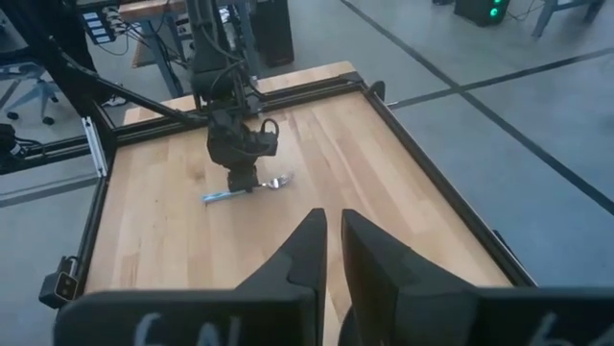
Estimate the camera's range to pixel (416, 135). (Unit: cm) 200
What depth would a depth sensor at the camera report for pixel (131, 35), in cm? 178
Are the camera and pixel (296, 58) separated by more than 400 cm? No.
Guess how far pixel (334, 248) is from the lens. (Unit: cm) 58
